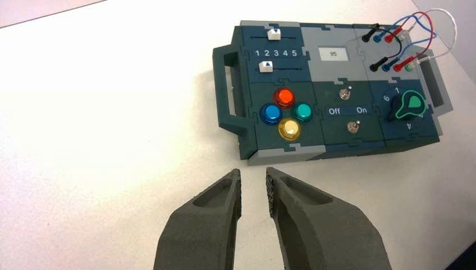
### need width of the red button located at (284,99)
I'd put it at 29 millimeters.

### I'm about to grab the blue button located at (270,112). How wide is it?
I'd say 30 millimeters.

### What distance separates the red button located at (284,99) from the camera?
I'd say 347 millimeters.

